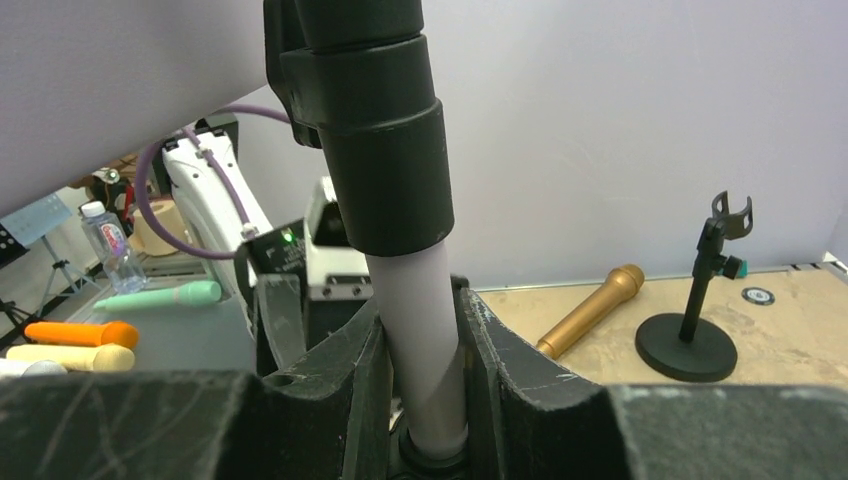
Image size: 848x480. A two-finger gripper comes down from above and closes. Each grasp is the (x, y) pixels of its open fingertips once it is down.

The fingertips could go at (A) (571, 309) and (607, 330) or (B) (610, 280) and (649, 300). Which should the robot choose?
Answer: A

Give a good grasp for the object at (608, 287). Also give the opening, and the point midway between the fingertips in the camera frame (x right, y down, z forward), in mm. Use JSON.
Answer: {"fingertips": [[579, 300], [618, 323]], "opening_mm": 69, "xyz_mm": [241, 95, 628]}

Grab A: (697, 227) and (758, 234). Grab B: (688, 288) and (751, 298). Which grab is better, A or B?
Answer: A

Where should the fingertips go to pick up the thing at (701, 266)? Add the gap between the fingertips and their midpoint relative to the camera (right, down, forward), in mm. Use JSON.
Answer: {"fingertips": [[685, 231], [753, 246]], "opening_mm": 66, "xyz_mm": [318, -8, 478]}

